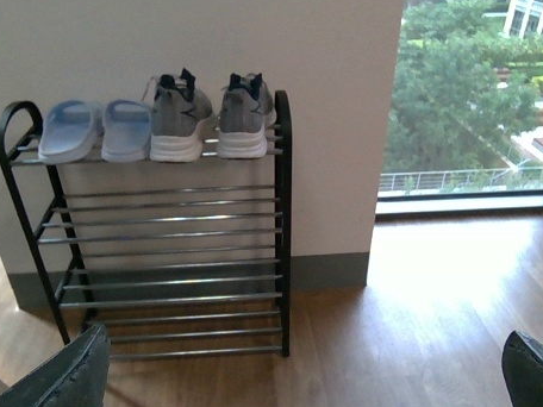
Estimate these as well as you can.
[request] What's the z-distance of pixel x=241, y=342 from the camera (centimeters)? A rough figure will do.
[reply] The depth is 109 centimeters.
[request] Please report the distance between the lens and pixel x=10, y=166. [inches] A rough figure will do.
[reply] It's about 32 inches away.
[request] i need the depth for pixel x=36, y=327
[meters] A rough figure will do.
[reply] About 1.10 meters from the camera.
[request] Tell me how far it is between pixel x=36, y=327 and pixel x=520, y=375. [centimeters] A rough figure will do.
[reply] It comes to 121 centimeters.
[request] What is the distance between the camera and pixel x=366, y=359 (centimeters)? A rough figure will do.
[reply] I'd say 106 centimeters.
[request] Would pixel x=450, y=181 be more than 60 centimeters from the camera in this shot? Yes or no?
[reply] yes
